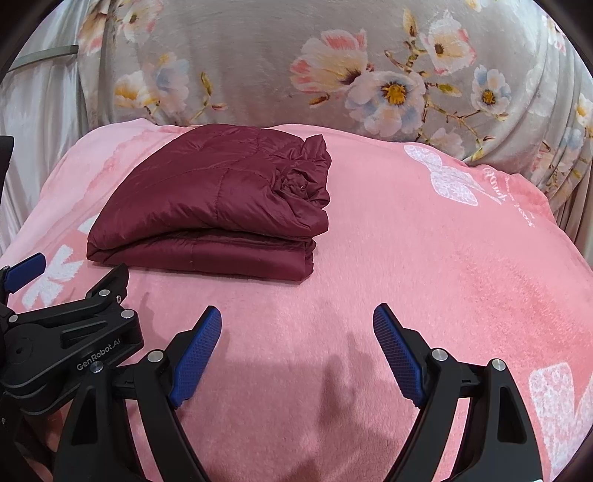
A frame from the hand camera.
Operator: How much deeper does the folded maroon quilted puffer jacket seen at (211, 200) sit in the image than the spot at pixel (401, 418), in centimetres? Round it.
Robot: roughly 6 cm
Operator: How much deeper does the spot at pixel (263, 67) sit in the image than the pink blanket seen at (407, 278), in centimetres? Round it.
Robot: roughly 21 cm
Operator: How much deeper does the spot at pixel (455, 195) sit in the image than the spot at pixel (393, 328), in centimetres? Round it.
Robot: roughly 26 cm
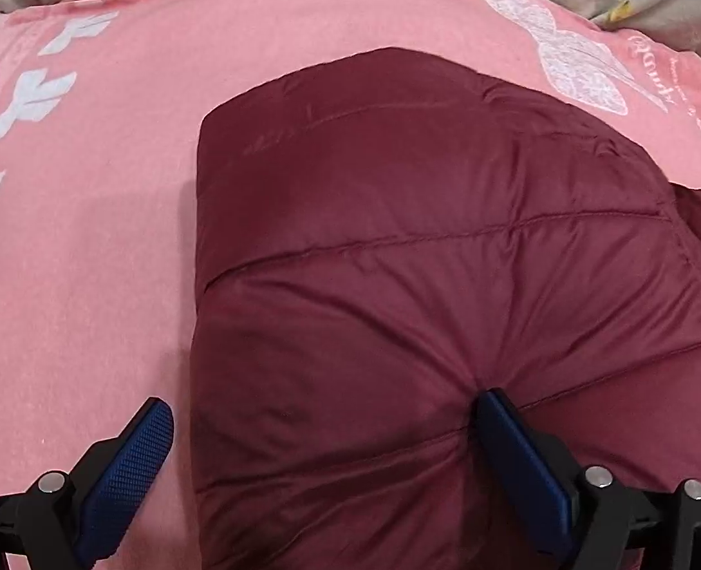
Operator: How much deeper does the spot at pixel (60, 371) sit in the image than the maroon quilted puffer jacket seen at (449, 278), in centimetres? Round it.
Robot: roughly 3 cm
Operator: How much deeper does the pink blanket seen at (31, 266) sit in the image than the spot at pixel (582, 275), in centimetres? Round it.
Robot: roughly 6 cm
